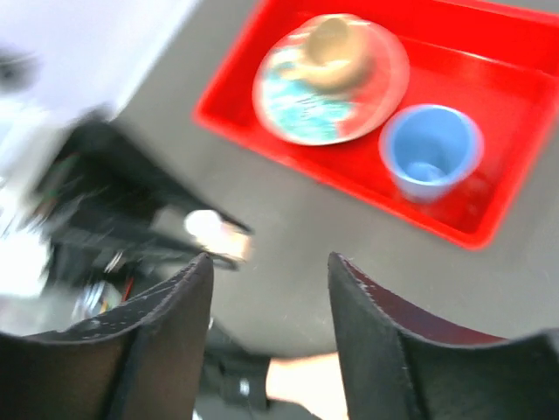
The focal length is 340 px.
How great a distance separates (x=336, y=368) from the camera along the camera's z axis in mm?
415

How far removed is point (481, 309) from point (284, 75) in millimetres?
418

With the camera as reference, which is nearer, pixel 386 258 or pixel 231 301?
pixel 386 258

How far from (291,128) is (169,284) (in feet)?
1.480

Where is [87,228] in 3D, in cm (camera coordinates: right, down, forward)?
(-10.5, 0.9, 18.6)

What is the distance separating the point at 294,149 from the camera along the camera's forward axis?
1.774 ft

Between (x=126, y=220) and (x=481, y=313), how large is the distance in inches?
16.13

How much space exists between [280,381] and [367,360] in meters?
0.377

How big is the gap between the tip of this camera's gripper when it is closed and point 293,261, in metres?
0.357

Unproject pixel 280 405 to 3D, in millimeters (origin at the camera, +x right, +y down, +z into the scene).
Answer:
(2, 255, 450)

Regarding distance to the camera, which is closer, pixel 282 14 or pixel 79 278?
pixel 79 278

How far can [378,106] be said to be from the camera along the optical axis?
49.2 cm

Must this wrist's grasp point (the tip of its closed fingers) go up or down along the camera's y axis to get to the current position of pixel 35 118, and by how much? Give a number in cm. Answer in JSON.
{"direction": "up", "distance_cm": 6.1}

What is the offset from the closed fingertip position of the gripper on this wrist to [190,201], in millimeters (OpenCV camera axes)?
(-56, -28, 82)

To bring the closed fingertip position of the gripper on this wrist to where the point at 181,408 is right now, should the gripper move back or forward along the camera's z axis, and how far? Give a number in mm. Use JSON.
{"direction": "back", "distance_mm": 51}

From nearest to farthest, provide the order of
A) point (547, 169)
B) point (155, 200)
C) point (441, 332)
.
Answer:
1. point (441, 332)
2. point (155, 200)
3. point (547, 169)

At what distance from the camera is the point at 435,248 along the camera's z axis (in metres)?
0.443

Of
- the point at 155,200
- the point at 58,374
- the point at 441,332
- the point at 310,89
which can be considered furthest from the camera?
the point at 310,89

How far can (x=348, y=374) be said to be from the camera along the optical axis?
0.109 metres

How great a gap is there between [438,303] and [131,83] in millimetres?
695

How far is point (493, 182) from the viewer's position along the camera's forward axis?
435 millimetres

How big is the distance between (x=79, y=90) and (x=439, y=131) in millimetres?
657

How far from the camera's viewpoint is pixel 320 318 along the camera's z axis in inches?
18.45

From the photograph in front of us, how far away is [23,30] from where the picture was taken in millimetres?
554

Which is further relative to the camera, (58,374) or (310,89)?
(310,89)

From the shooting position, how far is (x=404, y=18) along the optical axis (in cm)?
49.5

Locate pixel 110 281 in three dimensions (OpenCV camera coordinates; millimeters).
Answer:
(-279, 113, 561)
